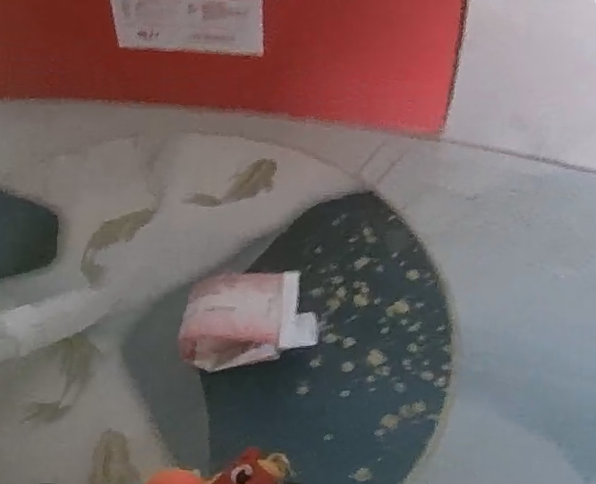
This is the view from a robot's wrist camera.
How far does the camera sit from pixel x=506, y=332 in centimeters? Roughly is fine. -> Roughly 27 cm
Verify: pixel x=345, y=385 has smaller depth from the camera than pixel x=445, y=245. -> Yep
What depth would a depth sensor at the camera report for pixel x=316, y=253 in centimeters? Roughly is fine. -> Roughly 29 cm
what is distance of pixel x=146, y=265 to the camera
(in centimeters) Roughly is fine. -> Roughly 28 cm
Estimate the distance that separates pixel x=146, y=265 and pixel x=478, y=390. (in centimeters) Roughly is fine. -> Roughly 15 cm
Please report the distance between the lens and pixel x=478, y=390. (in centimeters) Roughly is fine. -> Roughly 24 cm
